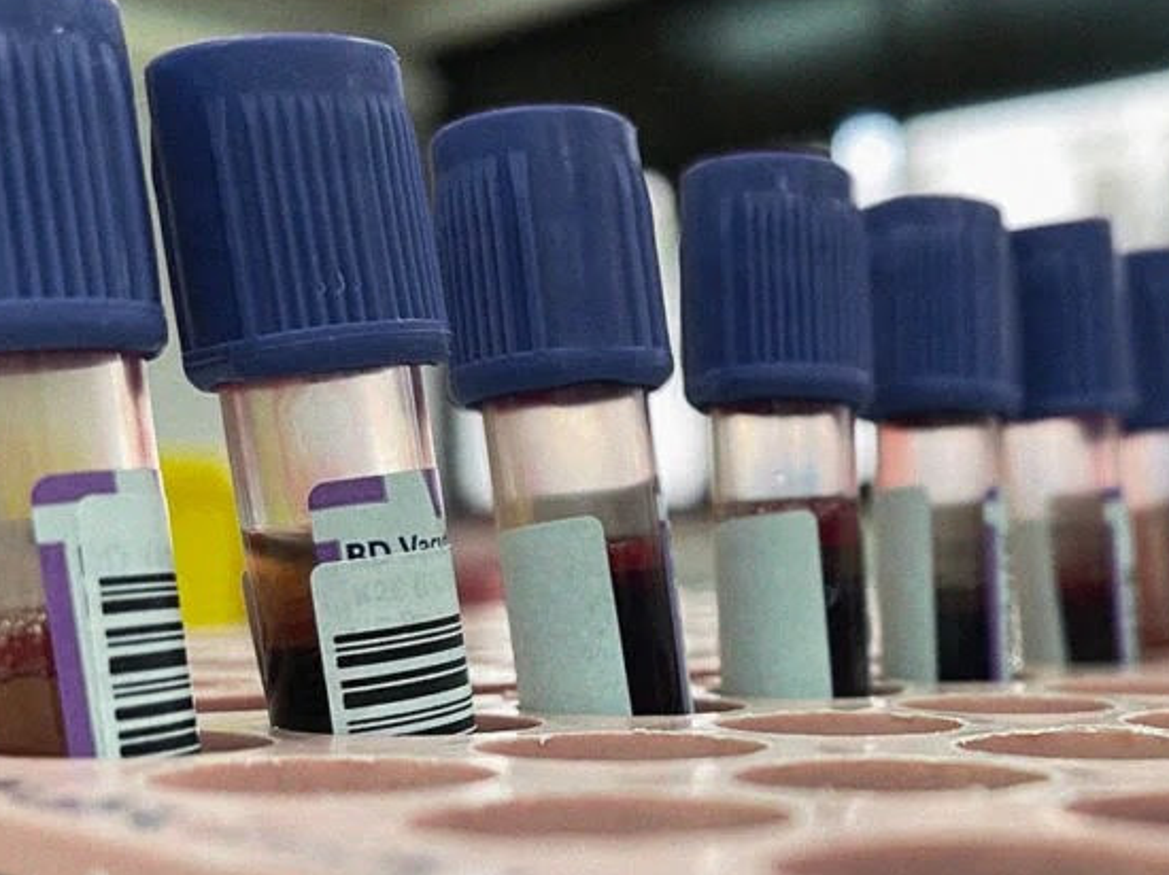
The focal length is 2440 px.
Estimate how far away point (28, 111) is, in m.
0.132
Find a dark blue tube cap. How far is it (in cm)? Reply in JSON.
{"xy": [292, 209], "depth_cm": 14.1}
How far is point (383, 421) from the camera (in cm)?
14.7
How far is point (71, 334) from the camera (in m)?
0.133
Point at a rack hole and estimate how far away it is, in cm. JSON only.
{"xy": [997, 865], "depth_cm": 11.4}
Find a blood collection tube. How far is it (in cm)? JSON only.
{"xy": [339, 523], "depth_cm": 14.5}
